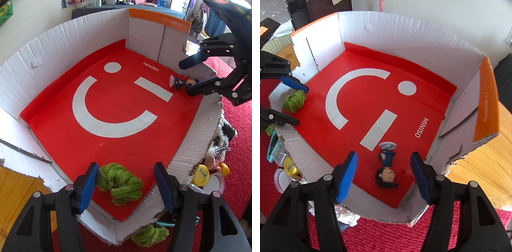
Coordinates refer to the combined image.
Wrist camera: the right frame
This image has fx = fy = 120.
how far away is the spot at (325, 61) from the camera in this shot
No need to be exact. 21 centimeters
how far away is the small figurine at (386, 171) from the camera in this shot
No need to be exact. 12 centimeters
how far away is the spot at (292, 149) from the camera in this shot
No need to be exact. 11 centimeters
